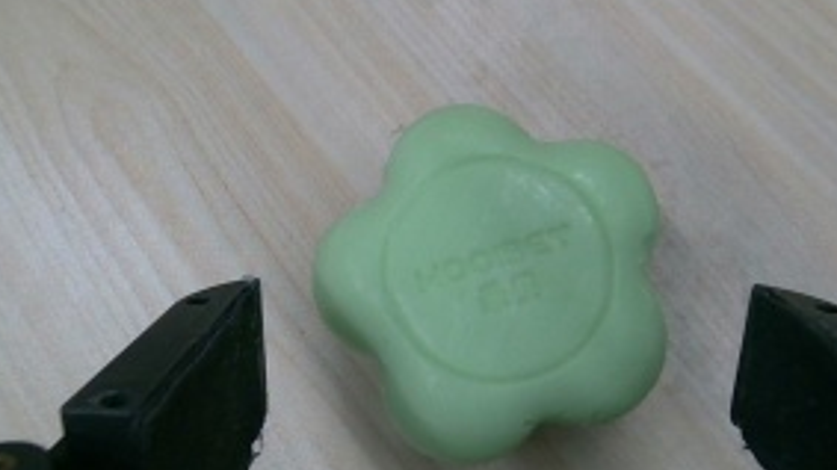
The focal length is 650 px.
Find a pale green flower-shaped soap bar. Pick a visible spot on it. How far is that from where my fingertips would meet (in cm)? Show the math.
Where the fingertips would meet: pixel (487, 306), depth ≈ 11.2 cm
Pale green flower-shaped soap bar: pixel (483, 285), depth ≈ 10.8 cm
Ahead = object depth - fingertip depth = 10.8 - 11.2 = -0.4 cm
Right of the fingertips ≈ -0.1 cm
Down from the fingertips ≈ -0.4 cm
Straight-line distance = sqrt(ahead^2 + right^2 + down^2) = sqrt((-0.4)^2 + (-0.1)^2 + (-0.4)^2) = 0.6 cm
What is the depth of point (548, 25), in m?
0.155
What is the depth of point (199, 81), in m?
0.155
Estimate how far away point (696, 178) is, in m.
0.148
